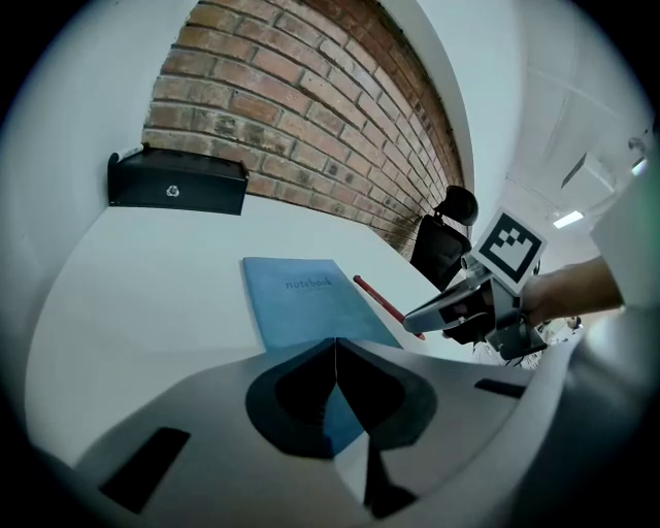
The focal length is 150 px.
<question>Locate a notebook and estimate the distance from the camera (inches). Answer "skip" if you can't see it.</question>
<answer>(x=304, y=300), 7 inches</answer>
